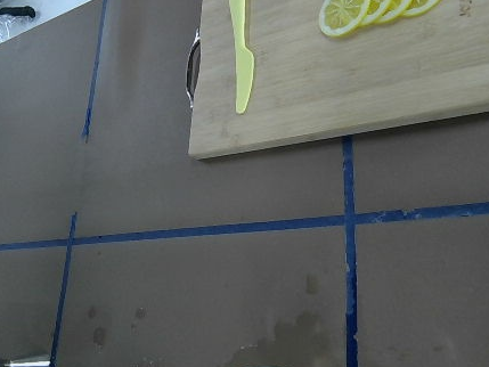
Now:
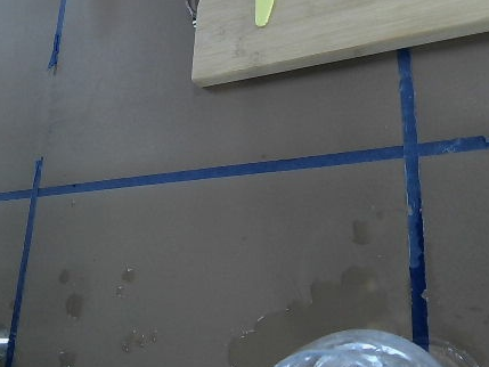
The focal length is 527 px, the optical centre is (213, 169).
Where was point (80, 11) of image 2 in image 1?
[106, 90]
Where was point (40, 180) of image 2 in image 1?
[74, 231]
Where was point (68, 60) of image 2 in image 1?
[97, 131]
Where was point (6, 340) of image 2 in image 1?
[47, 363]
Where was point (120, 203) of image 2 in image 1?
[135, 253]
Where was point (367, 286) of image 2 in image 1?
[315, 328]
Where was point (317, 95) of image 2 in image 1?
[283, 170]
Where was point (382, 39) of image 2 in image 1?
[328, 129]
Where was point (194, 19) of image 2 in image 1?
[191, 104]
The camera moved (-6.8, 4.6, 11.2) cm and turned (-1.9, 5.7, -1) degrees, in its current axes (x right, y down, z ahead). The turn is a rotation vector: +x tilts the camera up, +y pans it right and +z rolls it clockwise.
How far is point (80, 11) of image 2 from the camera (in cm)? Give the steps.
Same point in image 1: (106, 90)
Lens distortion: small
Corrected for the turn = (106, 90) rotated by (1.9, -5.7, 1) degrees = (51, 67)
Shift in y = 67 - 11 = 56 px
Pixels from centre = 67 - 169 = -102 px
Depth = (focal length · move down - pixels from centre · move ahead) / shift = (527 · 4.6 - (-102) · 11.2) / 56 = (2424.2 - (-1142.4)) / 56 = 3566.6 / 56 = 63.7 cm
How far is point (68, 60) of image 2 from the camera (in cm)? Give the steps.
Same point in image 1: (97, 131)
Lens distortion: small
Corrected for the turn = (97, 131) rotated by (1.9, -5.7, 1) degrees = (41, 110)
Shift in y = 110 - 60 = 50 px
Pixels from centre = 110 - 169 = -59 px
Depth = (focal length · move down - pixels from centre · move ahead) / shift = (527 · 4.6 - (-59) · 11.2) / 50 = (2424.2 - (-660.8)) / 50 = 3085 / 50 = 61.7 cm
